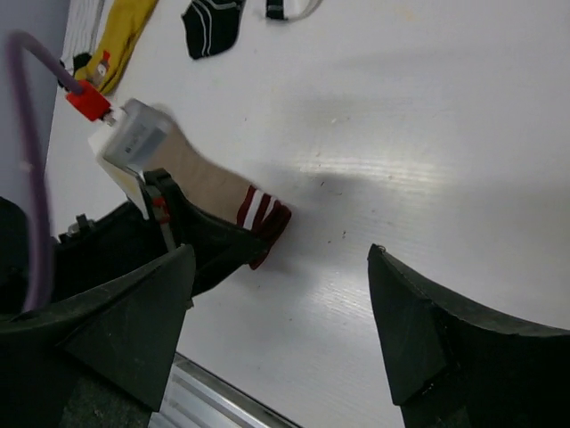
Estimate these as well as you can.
### For this image, determine the depth of pixel x=180, y=96.
a: 44.6 cm
b: 87.5 cm
c: 122.6 cm
d: 62.5 cm
a

### Looking at this photo, what's the depth of pixel x=48, y=149?
a: 21.3 cm
b: 12.1 cm
c: 65.7 cm
d: 37.4 cm
c

### quick check: pixel x=324, y=29 or pixel x=228, y=142 closer to cam?
a: pixel x=324, y=29
b: pixel x=228, y=142
a

